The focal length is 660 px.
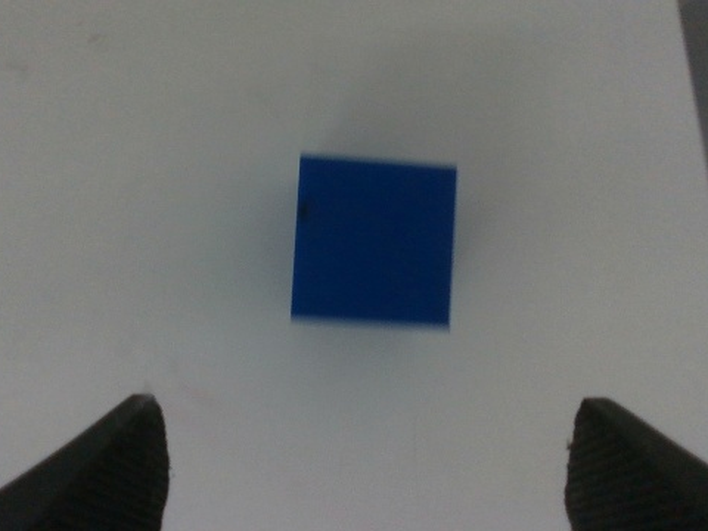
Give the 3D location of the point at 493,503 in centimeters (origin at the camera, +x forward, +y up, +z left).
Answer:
(25.5, -9.0, -5.2)

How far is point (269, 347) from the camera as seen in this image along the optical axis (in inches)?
9.94

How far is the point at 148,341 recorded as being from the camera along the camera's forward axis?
0.816 ft

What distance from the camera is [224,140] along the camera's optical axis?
0.838 feet

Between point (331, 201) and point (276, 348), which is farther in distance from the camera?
point (276, 348)

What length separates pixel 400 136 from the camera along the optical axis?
26.1 cm

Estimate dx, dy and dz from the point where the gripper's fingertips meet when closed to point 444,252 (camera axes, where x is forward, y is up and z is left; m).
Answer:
(0.089, 0.037, -0.026)

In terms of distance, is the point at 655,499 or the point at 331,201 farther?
the point at 331,201

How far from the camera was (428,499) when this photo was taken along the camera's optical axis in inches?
9.96

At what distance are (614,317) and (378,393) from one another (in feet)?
0.314

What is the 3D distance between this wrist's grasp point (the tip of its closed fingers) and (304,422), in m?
0.137

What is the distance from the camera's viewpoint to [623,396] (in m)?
0.261

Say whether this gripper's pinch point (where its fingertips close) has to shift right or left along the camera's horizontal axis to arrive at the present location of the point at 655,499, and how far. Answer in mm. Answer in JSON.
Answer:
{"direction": "right", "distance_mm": 38}

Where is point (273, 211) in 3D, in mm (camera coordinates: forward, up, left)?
(255, 21, 31)

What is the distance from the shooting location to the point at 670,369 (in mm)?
263

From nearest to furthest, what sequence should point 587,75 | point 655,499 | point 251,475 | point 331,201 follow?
point 655,499
point 331,201
point 251,475
point 587,75

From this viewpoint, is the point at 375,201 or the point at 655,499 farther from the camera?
the point at 375,201

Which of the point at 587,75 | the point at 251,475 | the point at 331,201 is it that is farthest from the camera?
the point at 587,75

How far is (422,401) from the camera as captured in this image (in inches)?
10.06

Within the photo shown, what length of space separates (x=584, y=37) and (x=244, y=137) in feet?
0.461

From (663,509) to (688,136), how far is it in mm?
219

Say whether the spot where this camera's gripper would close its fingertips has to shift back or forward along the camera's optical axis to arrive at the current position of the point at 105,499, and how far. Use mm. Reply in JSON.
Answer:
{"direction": "back", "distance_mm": 28}

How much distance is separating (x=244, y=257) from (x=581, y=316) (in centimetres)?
13.2

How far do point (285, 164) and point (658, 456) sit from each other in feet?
0.617

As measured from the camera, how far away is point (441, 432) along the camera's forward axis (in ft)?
0.837

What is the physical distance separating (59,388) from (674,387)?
23.3 cm

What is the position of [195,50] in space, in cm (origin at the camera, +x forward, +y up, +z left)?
(25.7, 8.3, 6.1)
